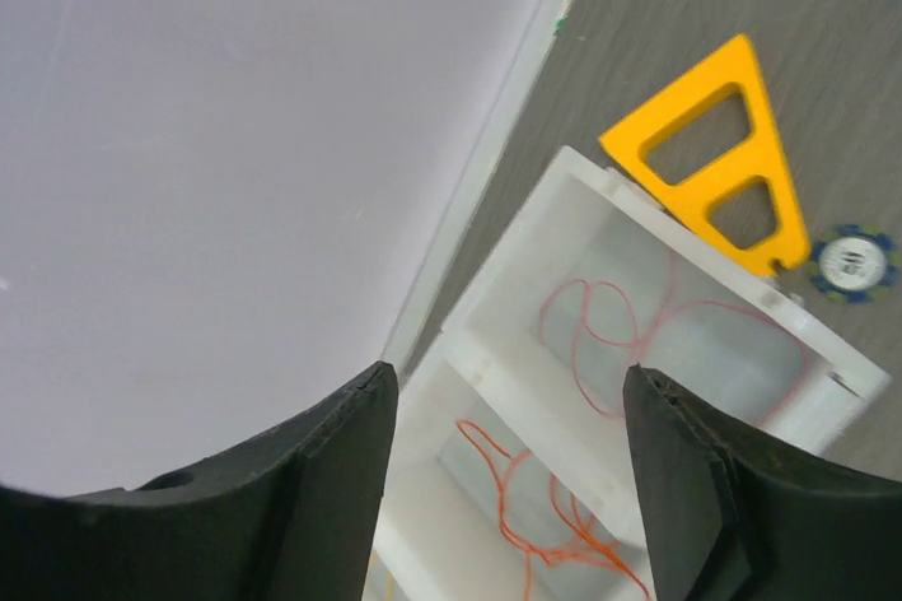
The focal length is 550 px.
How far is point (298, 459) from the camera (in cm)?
8.3
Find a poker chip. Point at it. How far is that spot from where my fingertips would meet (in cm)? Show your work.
Where the fingertips would meet: pixel (517, 374), depth ≈ 14.9 cm
Poker chip: pixel (853, 264), depth ≈ 27.4 cm
Forward = object depth - fingertip depth = 27.4 - 14.9 = 12.5 cm
Right of the fingertips ≈ 16.6 cm
Down from the fingertips ≈ -4.0 cm
Straight-line distance = √(forward² + right² + down²) = √(12.5² + 16.6² + (-4.0)²) = 21.2 cm
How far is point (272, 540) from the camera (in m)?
0.072
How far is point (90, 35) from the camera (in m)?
0.214
